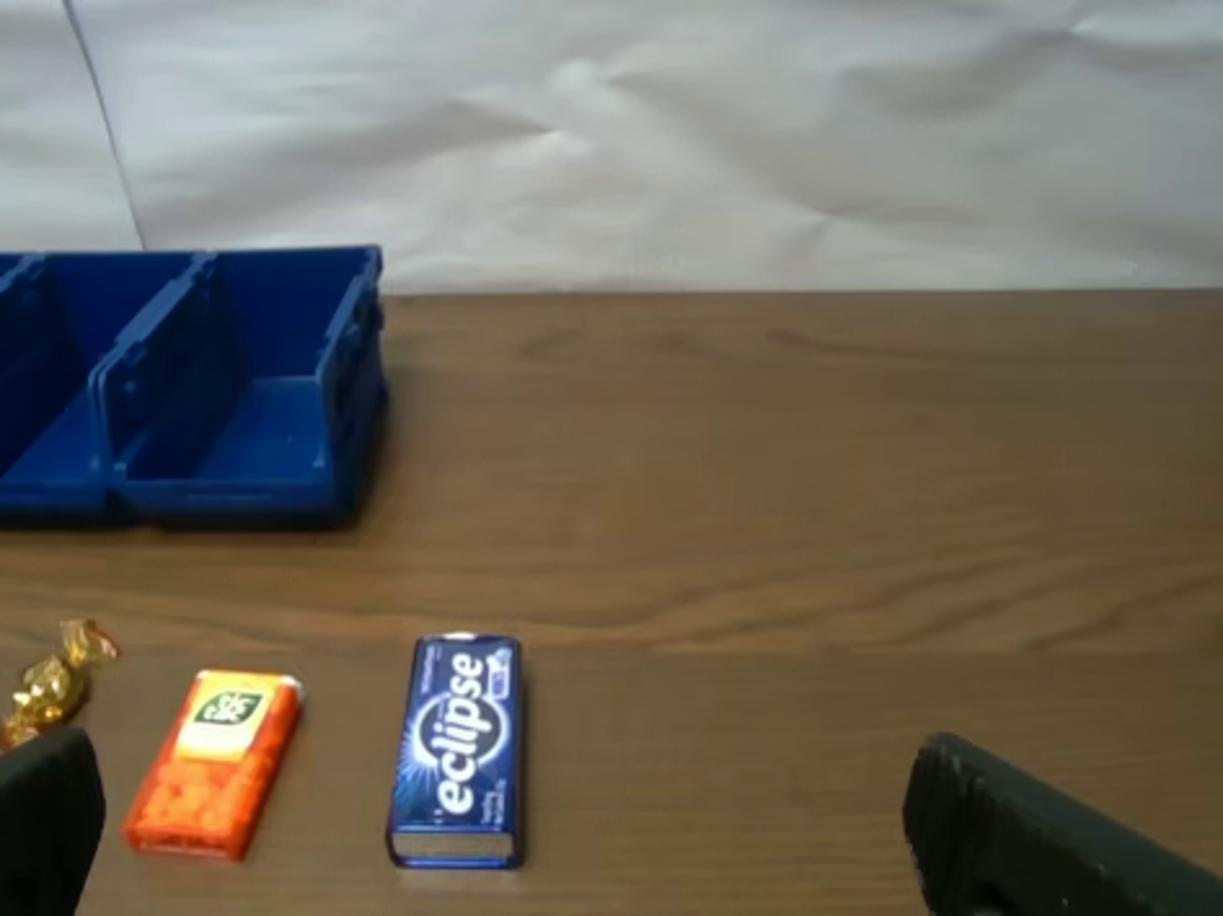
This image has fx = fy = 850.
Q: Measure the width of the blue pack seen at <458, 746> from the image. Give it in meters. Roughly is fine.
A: 0.04 meters
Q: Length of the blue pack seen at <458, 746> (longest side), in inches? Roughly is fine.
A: 3 inches
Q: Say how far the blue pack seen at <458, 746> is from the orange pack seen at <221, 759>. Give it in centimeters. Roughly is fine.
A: 8 centimeters
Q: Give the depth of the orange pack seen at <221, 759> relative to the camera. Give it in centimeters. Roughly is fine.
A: 28 centimeters
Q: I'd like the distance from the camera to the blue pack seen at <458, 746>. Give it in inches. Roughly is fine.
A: 11 inches
